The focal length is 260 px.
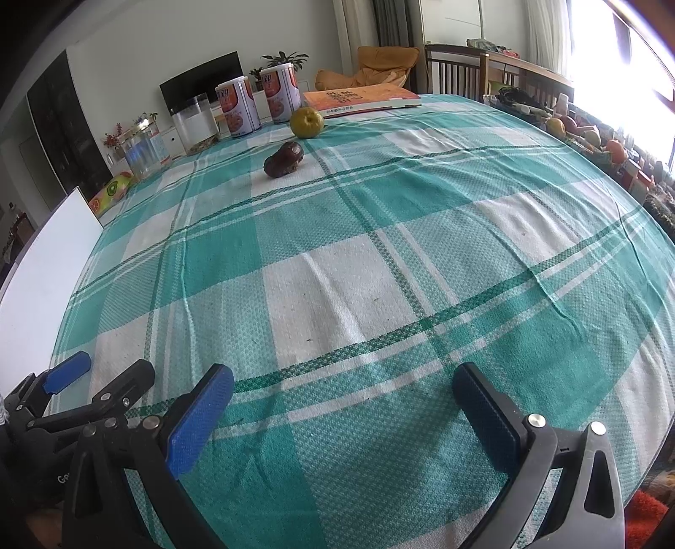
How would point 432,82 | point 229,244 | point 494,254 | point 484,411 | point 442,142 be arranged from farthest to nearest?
1. point 432,82
2. point 442,142
3. point 229,244
4. point 494,254
5. point 484,411

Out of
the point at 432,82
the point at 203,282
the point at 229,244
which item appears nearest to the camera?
the point at 203,282

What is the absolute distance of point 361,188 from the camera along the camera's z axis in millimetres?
214

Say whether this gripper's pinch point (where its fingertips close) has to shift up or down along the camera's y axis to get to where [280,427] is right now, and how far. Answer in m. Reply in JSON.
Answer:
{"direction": "down", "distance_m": 0.025}

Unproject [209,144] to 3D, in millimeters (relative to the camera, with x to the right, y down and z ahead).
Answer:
(-261, -289, 406)

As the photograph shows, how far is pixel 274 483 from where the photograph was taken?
87mm

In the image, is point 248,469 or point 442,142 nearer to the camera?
point 248,469

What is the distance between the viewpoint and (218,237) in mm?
202

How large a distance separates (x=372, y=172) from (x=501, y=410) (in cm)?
22.3

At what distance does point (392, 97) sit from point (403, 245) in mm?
390

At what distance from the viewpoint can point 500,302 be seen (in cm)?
12.7

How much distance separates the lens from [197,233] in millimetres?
210

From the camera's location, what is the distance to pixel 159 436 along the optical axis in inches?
2.16

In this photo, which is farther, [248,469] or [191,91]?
[191,91]

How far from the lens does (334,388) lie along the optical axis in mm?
113

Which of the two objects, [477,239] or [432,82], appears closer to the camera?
[477,239]

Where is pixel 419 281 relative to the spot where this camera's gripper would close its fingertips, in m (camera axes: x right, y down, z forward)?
(0.043, -0.042, 0.016)

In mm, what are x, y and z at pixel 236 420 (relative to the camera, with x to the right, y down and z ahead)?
(-51, 63, 107)

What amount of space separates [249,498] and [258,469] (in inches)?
0.62

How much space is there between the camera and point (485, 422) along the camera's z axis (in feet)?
0.240

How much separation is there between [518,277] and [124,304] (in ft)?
1.002

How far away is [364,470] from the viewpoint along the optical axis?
0.292ft

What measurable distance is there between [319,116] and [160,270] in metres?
0.279

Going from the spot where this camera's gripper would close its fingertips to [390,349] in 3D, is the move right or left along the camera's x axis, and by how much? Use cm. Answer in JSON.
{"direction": "right", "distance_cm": 2.2}

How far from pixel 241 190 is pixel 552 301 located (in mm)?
290

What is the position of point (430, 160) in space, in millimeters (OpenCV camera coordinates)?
(93, -135, 236)

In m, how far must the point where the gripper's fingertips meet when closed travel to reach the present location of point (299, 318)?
0.034
